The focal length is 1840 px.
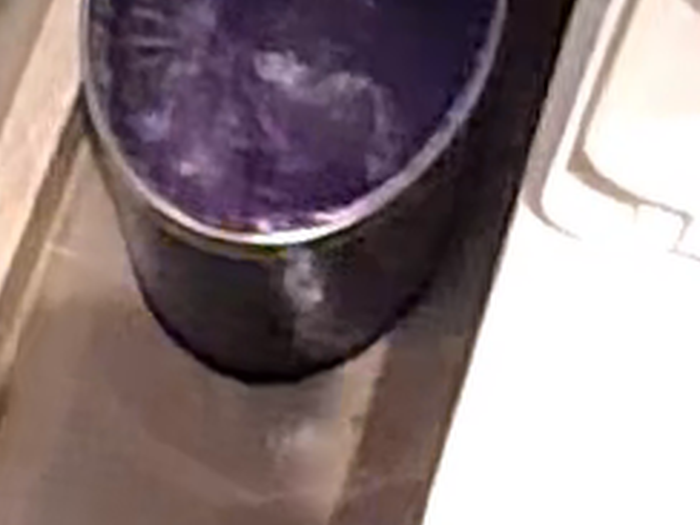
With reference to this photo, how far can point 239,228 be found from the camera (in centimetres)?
83.8

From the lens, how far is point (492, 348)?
0.691 metres

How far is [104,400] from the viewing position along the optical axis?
1.064m

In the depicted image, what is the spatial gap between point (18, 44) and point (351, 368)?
27.0cm

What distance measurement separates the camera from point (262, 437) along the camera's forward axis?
1.070 metres

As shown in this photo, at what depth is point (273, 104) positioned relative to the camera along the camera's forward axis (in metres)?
1.005

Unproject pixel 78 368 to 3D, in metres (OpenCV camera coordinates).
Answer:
(-0.157, 0.062, 1.067)

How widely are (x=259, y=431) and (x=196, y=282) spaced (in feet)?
0.309

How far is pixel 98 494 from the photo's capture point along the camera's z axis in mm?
1055

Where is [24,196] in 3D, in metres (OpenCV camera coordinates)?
(-0.185, -0.038, 1.045)

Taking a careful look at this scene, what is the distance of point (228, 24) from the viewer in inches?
38.57

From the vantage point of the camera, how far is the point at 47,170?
1048 mm

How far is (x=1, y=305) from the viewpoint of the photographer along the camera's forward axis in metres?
1.051

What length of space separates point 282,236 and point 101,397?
26.6 centimetres

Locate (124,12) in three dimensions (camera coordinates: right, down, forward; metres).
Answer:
(-0.106, -0.118, 0.866)
